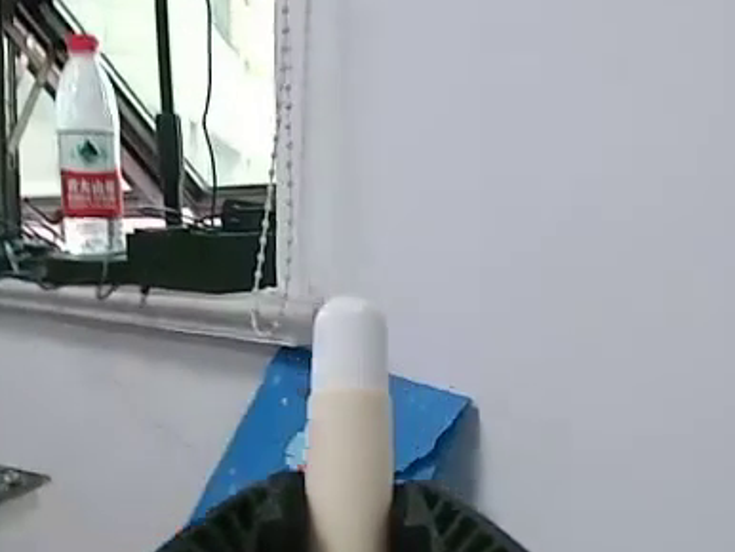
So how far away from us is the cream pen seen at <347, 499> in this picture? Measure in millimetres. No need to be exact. 126 mm
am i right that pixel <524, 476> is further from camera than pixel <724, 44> yep
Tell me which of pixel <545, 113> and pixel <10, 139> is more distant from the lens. pixel <10, 139>
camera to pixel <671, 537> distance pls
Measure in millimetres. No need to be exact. 444 mm
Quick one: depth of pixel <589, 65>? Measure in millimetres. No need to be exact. 479 mm
